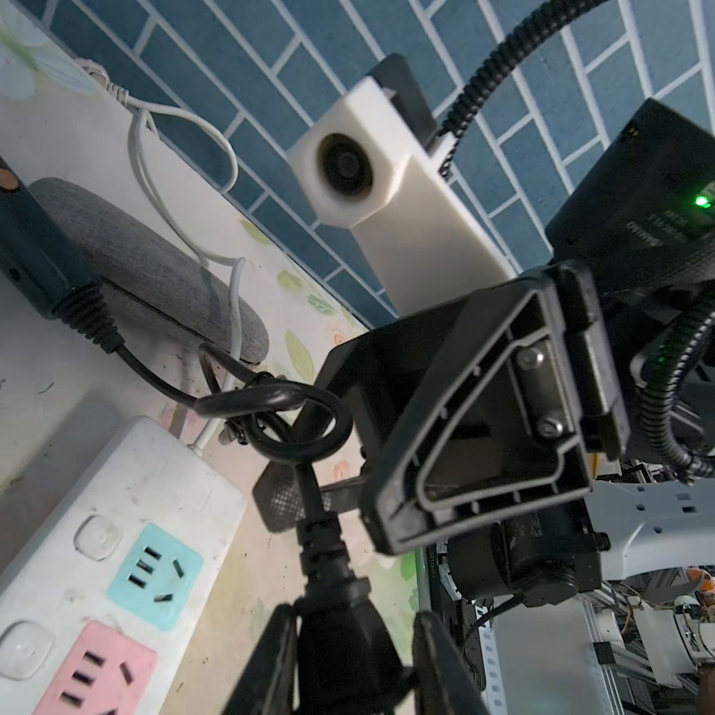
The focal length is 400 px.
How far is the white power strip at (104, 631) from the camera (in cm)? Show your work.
Actual size ≈ 7.8 cm
Endpoints: (13, 559), (171, 685)
Size in the image = √((171 - 13)² + (685 - 559)²) = 202 px
Distance = focal length × actual size / size in the image = 400 × 7.8 / 202 = 15.4 cm
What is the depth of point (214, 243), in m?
0.34
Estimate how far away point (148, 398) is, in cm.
24.0
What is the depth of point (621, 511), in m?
0.32
